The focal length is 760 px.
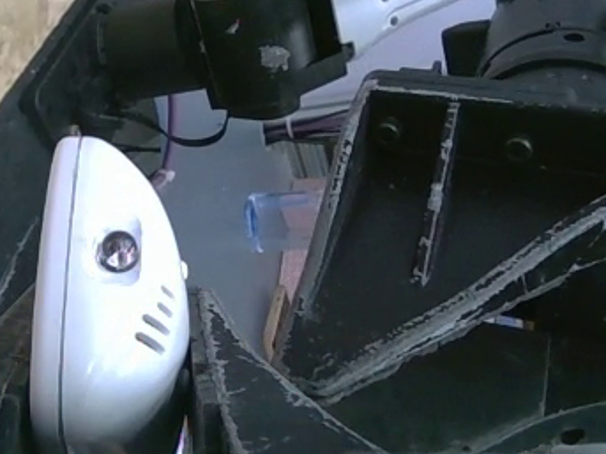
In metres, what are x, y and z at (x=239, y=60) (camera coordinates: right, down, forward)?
(-0.036, -0.093, 0.420)

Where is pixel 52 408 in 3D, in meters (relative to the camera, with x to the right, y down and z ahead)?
(-0.030, 0.022, 0.087)

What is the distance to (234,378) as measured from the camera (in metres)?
0.097

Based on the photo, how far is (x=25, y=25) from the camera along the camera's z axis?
0.391 m

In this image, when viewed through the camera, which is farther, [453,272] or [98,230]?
[453,272]

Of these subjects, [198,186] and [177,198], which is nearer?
[177,198]

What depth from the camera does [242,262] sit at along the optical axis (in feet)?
2.344

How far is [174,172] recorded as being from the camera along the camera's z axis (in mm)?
569

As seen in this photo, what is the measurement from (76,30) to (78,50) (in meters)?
0.013

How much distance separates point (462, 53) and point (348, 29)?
0.591 feet

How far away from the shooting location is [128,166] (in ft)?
0.346

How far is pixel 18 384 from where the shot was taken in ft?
0.297

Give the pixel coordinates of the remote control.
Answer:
[106,272]

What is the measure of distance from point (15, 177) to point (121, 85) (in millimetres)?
112

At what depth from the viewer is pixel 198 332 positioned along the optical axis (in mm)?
113

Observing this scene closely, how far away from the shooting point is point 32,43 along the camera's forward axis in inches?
15.66

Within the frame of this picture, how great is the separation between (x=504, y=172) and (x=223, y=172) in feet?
1.668

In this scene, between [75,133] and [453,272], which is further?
[75,133]
